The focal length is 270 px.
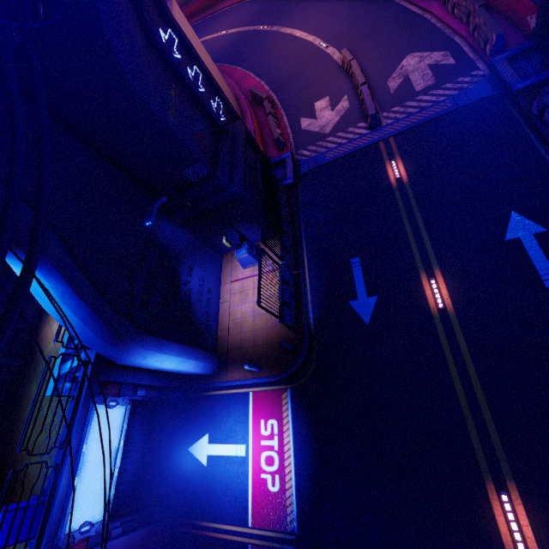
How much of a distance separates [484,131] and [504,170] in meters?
2.22

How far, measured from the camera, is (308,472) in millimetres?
9414

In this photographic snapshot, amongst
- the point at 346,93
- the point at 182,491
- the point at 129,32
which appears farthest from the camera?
the point at 346,93

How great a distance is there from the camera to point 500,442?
297 inches

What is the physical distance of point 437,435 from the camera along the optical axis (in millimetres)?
8219

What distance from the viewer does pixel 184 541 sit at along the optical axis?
1040cm

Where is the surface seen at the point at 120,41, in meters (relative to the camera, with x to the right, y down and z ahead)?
(-4.20, -6.35, 7.48)

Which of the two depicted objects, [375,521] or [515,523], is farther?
[375,521]

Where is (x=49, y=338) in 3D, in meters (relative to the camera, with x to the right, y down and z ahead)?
(-10.06, 2.85, 12.26)

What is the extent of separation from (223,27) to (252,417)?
39054 mm

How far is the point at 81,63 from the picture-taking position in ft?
24.5

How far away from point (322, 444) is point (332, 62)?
22057 mm

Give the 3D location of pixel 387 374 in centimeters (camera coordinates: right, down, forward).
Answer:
(390, 345, 948)

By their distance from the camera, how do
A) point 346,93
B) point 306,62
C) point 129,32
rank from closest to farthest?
point 129,32 < point 346,93 < point 306,62

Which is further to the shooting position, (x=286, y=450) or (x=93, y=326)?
(x=286, y=450)

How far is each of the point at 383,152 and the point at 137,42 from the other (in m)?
10.8

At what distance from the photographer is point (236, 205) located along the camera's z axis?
12.0 metres

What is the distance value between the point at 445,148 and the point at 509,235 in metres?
4.82

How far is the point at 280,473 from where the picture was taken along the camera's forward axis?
980 centimetres

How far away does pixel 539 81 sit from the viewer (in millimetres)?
10703

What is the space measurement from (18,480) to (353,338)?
41.7 feet

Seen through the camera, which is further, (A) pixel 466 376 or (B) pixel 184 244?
(B) pixel 184 244

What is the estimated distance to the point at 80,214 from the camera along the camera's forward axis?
8734 mm
